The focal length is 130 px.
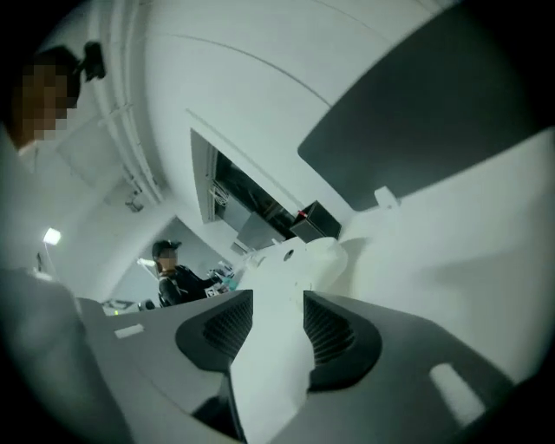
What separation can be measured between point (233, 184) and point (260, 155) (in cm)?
91.3

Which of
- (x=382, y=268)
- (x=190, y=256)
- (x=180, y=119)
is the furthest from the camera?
(x=190, y=256)

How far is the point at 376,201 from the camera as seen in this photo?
258mm

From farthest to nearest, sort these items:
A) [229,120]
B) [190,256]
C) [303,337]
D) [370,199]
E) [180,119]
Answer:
[190,256], [180,119], [229,120], [370,199], [303,337]

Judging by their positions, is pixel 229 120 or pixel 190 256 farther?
pixel 190 256

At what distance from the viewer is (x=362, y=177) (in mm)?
242

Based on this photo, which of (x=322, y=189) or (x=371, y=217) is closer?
(x=371, y=217)

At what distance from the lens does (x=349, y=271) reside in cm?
23.7

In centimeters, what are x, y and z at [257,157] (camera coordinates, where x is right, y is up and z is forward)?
(-10.6, 34.2, 64.9)

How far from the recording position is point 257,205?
58.54 inches

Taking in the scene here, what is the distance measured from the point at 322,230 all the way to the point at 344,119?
253 mm

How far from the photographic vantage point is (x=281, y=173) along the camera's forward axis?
0.649 m

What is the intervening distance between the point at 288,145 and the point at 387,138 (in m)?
0.428

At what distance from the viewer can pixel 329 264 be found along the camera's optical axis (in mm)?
232

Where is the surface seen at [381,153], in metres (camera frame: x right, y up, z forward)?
(0.188, 0.123, 0.185)

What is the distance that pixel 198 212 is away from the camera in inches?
77.32

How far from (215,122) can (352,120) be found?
755 millimetres

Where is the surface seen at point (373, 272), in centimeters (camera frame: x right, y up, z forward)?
(16.3, -8.7, 18.8)

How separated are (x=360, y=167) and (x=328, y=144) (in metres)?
0.081

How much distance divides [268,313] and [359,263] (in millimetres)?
306

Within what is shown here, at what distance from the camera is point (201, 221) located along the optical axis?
2272 mm

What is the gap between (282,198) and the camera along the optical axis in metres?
0.739

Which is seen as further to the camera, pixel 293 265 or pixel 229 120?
pixel 229 120
